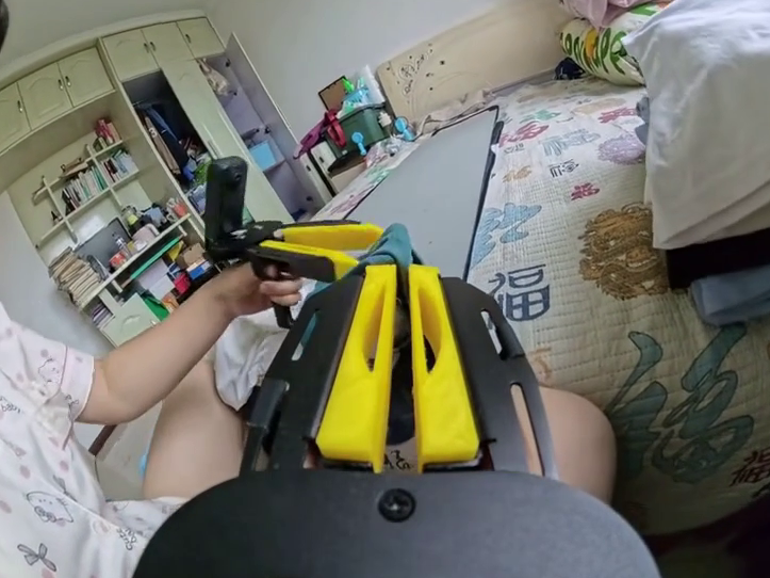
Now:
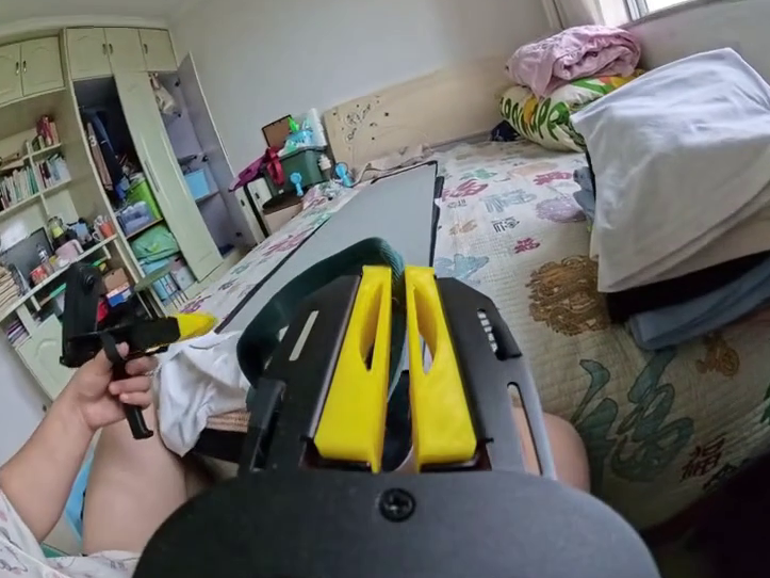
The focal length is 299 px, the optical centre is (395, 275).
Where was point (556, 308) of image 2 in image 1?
[610, 265]
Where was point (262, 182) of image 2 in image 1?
[325, 146]
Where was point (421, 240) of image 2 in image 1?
[472, 190]
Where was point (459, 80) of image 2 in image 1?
[513, 18]
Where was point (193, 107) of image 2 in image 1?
[247, 83]
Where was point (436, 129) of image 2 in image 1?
[496, 73]
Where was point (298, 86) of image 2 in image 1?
[347, 47]
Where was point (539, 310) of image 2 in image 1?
[590, 267]
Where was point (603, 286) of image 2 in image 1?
[659, 241]
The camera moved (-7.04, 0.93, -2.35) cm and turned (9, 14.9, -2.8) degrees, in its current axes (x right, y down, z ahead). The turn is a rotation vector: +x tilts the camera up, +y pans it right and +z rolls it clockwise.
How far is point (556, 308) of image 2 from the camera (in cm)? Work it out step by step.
In image 1: (610, 265)
Lens distortion: too large to triangulate
Estimated depth ≈ 52.6 cm
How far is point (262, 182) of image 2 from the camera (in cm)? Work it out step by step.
In image 1: (325, 146)
Lens distortion: too large to triangulate
Estimated depth ≈ 354.7 cm
